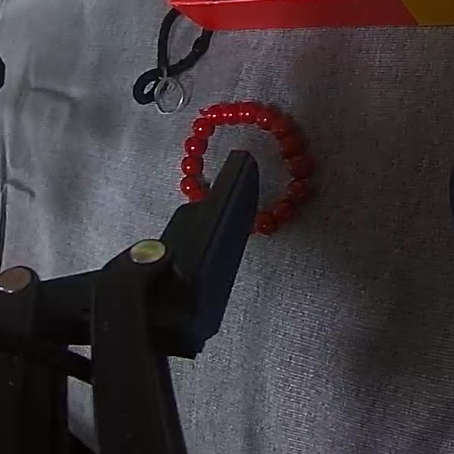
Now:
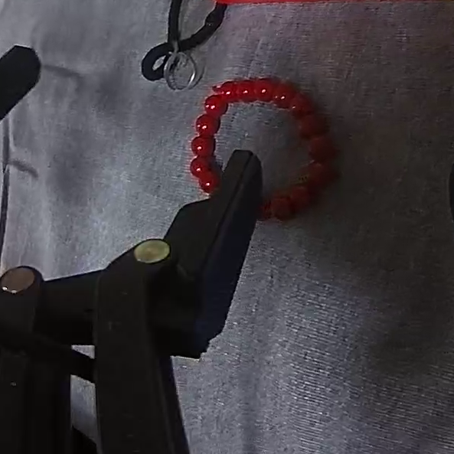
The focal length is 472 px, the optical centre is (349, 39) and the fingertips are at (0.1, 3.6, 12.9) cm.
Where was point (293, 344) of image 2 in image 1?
[278, 349]
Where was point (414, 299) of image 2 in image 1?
[390, 306]
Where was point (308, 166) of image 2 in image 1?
[289, 184]
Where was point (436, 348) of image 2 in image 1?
[411, 352]
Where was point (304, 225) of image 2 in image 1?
[286, 238]
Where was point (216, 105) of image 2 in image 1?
[203, 127]
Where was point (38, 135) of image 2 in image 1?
[35, 156]
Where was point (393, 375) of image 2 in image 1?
[372, 377]
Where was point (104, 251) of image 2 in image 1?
[101, 266]
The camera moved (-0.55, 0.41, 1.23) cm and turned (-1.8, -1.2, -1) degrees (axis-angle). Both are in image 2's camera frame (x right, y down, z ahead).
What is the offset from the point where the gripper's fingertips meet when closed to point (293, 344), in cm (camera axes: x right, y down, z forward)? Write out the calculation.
In image 1: (278, 349)
Lens distortion: too large to triangulate
Depth by eye ≈ 13.8 cm
Right of the camera ≈ -1.9 cm
Down from the camera ≈ 10.6 cm
From the fingertips = (right, down, depth) − fingertips = (-1.9, 10.6, 13.8) − (0.1, 3.6, 12.9) = (-2.0, 7.0, 0.9) cm
Would closing now pinch that exact spot? no
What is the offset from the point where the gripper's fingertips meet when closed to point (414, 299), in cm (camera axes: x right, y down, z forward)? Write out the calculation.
In image 1: (390, 306)
Lens distortion: too large to triangulate
Depth by eye ≈ 13.0 cm
Right of the camera ≈ 2.0 cm
Down from the camera ≈ 8.1 cm
From the fingertips = (right, down, depth) − fingertips = (2.0, 8.1, 13.0) − (0.1, 3.6, 12.9) = (1.9, 4.5, 0.1) cm
Would closing now pinch that exact spot? no
